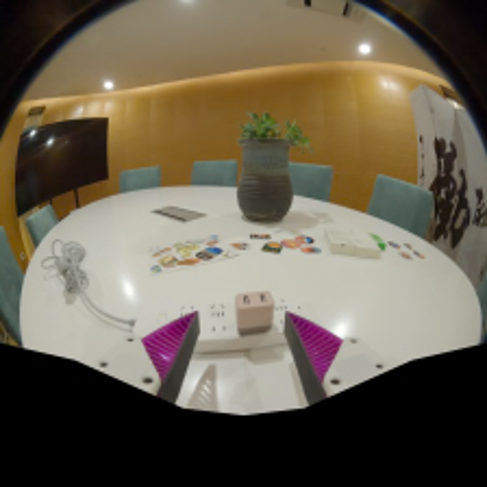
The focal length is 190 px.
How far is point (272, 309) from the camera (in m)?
0.189
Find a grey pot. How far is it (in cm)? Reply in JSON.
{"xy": [264, 194], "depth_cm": 57.9}
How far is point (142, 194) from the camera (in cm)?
137.4
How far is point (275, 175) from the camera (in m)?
0.566
